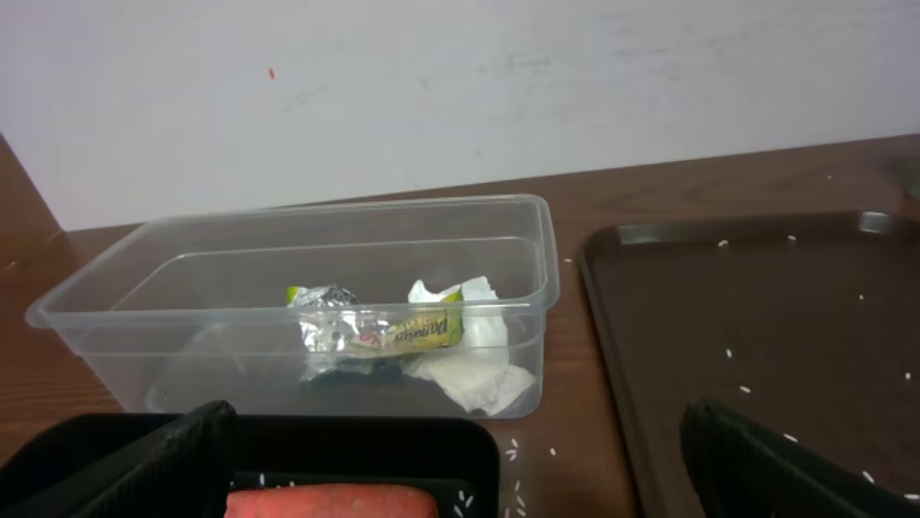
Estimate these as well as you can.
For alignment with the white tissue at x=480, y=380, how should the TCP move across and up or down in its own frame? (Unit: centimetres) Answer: right: 1 centimeter; down: 11 centimeters
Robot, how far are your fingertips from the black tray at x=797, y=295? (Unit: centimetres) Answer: 37 centimeters
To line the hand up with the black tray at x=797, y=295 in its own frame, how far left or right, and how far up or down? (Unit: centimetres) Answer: right: 26 centimeters, down: 11 centimeters
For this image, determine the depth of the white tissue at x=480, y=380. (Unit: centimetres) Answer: 28 centimeters
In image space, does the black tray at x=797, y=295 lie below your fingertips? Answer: no
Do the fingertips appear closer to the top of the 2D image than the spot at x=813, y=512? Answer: yes
